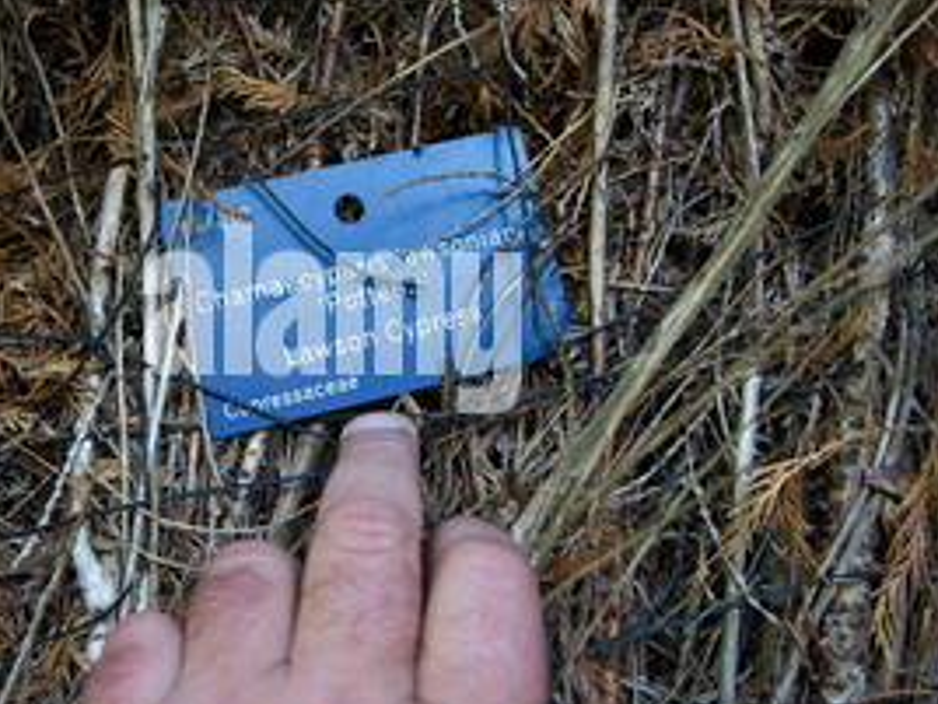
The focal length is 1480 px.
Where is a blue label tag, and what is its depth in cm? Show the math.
Position in the image: (365, 281)
Edge pixels: (183, 313), (544, 250)
Size in the image = √((544 − 183)² + (313 − 250)²) = 366 px
Physical size ≈ 7.4 cm
Depth = focal length × physical size / size in the image = 1480 × 7.4 / 366 = 29.9 cm
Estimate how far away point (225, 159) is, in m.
0.307
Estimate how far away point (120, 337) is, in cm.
30.2
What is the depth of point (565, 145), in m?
0.300
